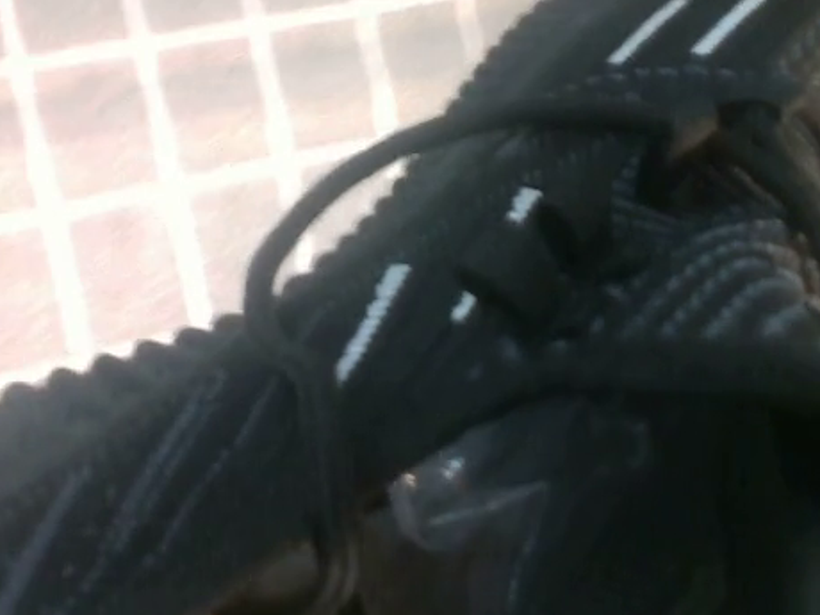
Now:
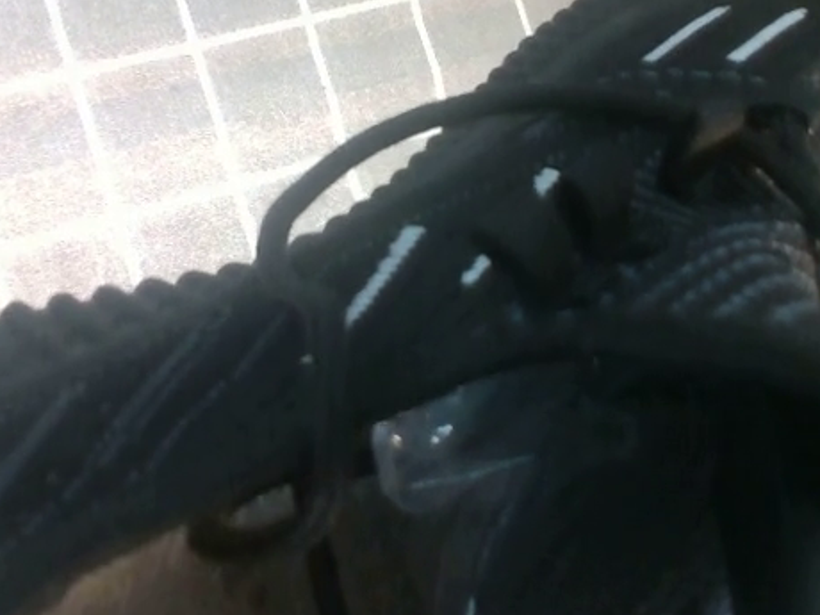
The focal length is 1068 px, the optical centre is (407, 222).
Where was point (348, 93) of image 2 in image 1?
[392, 84]
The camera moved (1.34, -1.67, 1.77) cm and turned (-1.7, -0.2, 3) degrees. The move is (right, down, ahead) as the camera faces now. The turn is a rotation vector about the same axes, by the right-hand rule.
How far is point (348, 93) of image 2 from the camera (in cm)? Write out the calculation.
Same point in image 1: (392, 84)
Lens distortion: small
Without the rotation = (392, 84) rotated by (1.7, 0.2, -3) degrees = (388, 53)
Disparity in x = 388 - 348 = 40 px
Pixels from centre = 388 - 407 = -19 px
Depth = (focal length * move right - pixels from centre * move ahead) / disparity = (1068 * 1.34 - (-19) * 1.77) / 40 = (1431.12 - (-33.63)) / 40 = 1464.75 / 40 = 36.6 cm
